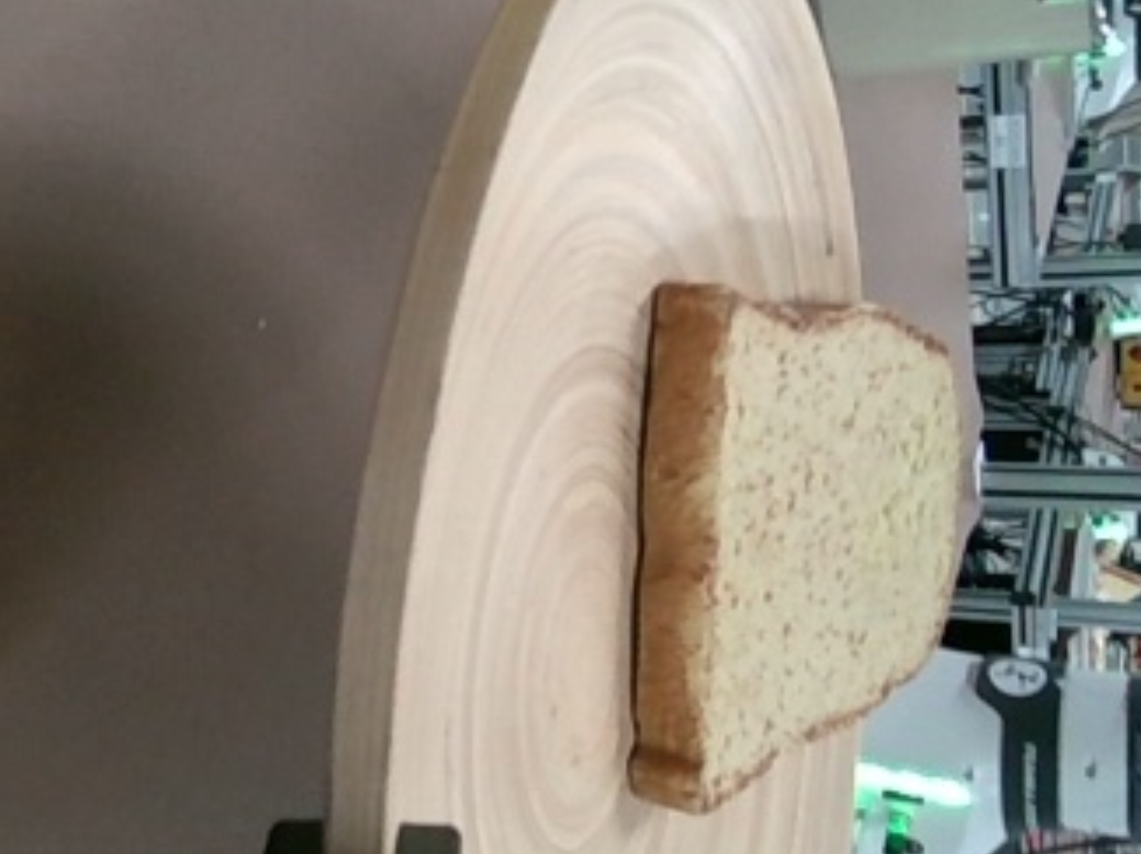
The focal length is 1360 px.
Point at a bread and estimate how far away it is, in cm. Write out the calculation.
Location: (803, 425)
Endpoints: (788, 748), (807, 311)
Span in the image = √((807 - 788)² + (748 - 311)²) = 437 px
Physical span ≈ 10.0 cm
Distance = focal length × physical span / span in the image = 1360 × 10.0 / 437 = 31.1 cm
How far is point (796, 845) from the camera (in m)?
0.347
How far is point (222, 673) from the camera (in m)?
0.355
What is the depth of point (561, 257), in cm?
24.5
